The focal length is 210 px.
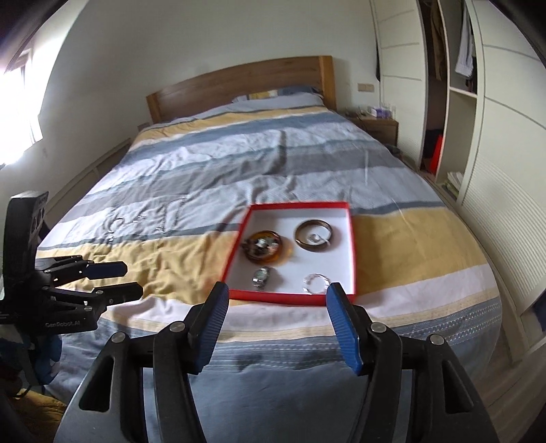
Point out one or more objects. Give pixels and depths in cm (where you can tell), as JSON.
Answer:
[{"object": "wooden headboard", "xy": [246, 82], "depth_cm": 154.0}, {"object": "clear bracelet", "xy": [317, 283]}, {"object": "white floor", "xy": [345, 245], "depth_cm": 36.9}, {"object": "brown ring dish", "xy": [314, 235]}, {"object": "nightstand", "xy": [379, 126], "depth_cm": 147.4}, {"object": "silver watch", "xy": [261, 278], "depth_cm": 34.2}]

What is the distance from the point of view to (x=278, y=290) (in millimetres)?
328

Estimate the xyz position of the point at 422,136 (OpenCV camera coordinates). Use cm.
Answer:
(104.8, -69.8, 114.2)

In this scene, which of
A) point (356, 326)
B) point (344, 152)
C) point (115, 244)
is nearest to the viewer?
point (356, 326)

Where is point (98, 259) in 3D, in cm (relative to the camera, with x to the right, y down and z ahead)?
(-49.6, 7.4, 42.4)

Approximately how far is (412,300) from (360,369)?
25.8 centimetres

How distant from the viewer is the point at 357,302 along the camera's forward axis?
0.275m

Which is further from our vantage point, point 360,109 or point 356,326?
point 360,109

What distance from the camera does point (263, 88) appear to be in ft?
5.192

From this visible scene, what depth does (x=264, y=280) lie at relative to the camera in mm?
339

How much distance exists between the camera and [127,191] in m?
0.735

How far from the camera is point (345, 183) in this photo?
50.3cm

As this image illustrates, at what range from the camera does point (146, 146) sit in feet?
4.310

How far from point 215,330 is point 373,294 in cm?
26.1

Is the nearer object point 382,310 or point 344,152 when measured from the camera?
point 382,310

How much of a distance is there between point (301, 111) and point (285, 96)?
309 mm

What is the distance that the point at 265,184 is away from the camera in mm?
546

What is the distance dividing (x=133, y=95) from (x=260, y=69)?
139.9 cm
